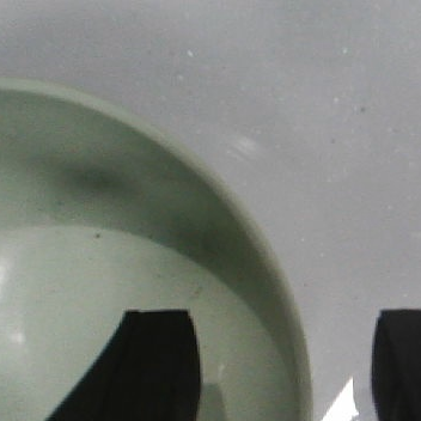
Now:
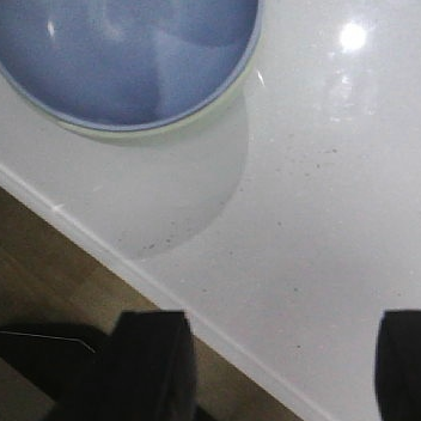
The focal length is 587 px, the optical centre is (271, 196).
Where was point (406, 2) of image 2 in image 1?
out of view
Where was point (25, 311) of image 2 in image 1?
hidden
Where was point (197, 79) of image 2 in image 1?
hidden
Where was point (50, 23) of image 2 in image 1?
out of view
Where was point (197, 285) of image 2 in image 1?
out of view
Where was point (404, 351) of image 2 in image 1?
on the gripper
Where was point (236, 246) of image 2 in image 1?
out of view
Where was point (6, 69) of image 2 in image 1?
out of view
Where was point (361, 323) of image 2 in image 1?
out of view
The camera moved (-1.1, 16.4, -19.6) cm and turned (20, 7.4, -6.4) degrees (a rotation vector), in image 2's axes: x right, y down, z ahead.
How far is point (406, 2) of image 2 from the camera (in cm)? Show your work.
Match in image 1: out of view, so can't triangulate
Depth by eye ~ 36.3 cm
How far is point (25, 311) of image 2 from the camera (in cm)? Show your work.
Match in image 1: hidden, so can't triangulate
Depth by eye ~ 102.3 cm
